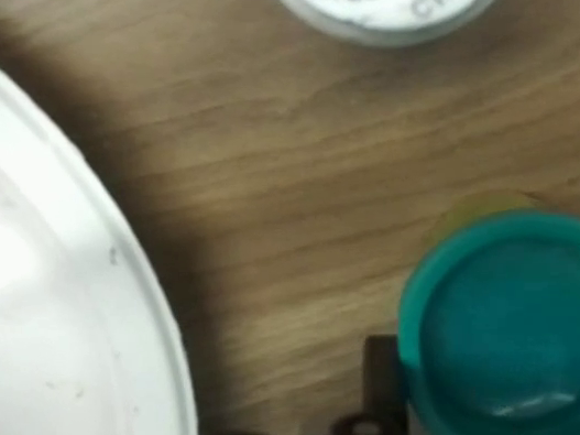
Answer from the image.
- Compare the depth of the teal lid located at [531, 344] and the surface at [211, 247]. Which is farther? Tell me briefly.
- The surface at [211, 247] is further away.
- Give the depth of the surface at [110, 388] relative to the camera. Answer in mm. Tell me briefly.
- About 205 millimetres.
- What's the distance to the surface at [394, 194] from the camera position (mm)? Tell me briefly.
- 196 millimetres, roughly.
- How far back from the lens is the surface at [543, 123] (mm)? Tell me briefly.
- 189 millimetres.
- Check: the surface at [343, 312] nearer than 98 millimetres to camera? Write 1 for yes and 0 for no.
- 0
